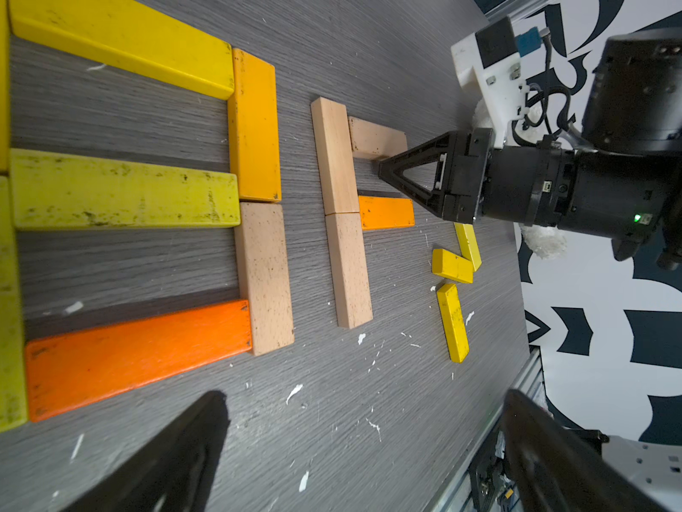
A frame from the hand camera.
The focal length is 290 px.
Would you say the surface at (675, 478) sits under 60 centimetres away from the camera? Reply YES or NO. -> YES.
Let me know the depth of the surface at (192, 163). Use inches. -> 6.9 inches.
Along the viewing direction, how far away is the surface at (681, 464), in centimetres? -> 28.0 centimetres.
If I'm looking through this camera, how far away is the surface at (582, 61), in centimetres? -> 55.9 centimetres.
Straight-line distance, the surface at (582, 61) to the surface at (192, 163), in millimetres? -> 782 millimetres.
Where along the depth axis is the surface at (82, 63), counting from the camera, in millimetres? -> 144 millimetres.
